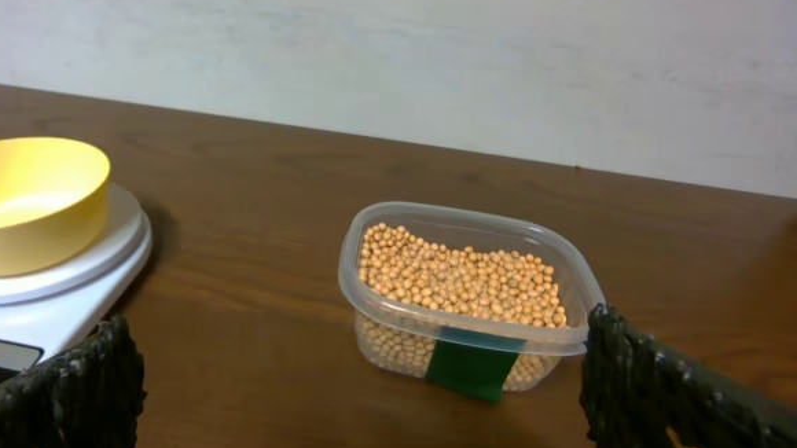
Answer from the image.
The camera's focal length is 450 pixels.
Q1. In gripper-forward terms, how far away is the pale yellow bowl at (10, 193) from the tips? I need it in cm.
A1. 22.7 centimetres

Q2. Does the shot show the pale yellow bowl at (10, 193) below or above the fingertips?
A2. above

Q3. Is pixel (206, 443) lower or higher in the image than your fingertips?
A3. lower

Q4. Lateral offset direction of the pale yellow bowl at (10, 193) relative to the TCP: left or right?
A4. left

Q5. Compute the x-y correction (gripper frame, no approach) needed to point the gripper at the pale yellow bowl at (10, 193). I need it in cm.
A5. left: 25.5 centimetres / down: 5.6 centimetres

